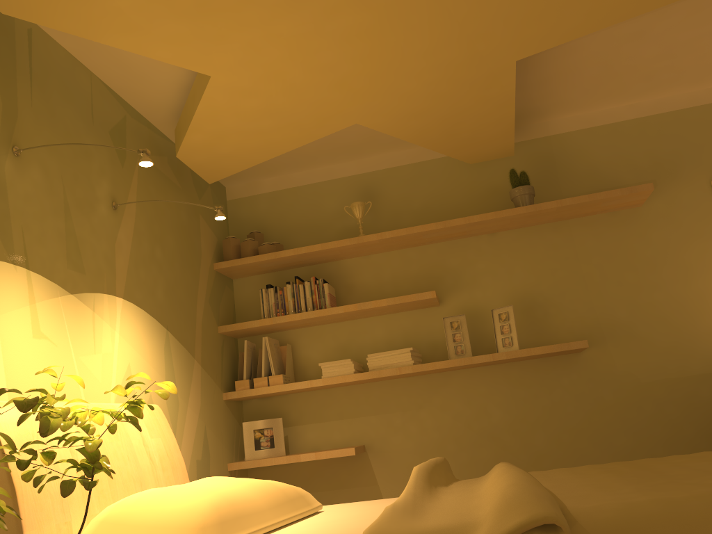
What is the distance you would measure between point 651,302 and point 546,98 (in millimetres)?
1331

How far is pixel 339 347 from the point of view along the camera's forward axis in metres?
3.87

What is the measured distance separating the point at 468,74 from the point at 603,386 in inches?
76.0

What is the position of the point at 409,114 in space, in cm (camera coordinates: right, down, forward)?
(27, -77, 309)

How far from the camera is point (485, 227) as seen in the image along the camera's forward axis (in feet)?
12.1

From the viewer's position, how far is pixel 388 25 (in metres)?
2.38

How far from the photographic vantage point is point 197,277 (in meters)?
3.58

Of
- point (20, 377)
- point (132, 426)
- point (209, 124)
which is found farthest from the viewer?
point (209, 124)

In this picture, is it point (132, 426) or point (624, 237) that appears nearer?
point (132, 426)

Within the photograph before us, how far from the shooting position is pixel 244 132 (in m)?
3.06

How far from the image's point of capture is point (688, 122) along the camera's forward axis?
3.74 meters

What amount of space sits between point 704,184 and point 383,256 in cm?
195

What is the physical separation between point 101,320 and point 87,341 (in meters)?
0.14

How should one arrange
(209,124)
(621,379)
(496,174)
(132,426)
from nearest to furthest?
1. (132,426)
2. (209,124)
3. (621,379)
4. (496,174)

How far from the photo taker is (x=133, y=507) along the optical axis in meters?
1.88

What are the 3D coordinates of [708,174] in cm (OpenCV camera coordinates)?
(209, -55, 365)

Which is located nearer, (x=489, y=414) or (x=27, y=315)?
(x=27, y=315)

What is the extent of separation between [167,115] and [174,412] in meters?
1.55

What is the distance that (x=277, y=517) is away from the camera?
2.06 m

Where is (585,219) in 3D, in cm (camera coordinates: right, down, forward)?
(139, -29, 374)

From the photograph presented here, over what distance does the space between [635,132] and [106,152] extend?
9.98 feet

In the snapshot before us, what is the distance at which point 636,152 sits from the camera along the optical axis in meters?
3.77
